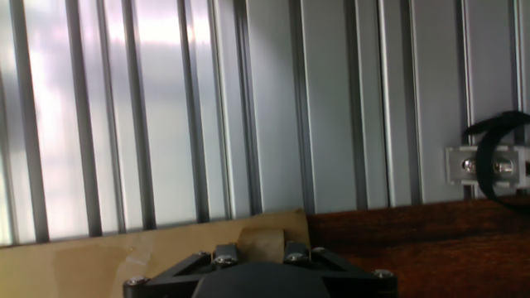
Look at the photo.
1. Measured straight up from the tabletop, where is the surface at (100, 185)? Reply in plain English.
Its height is 0 in.
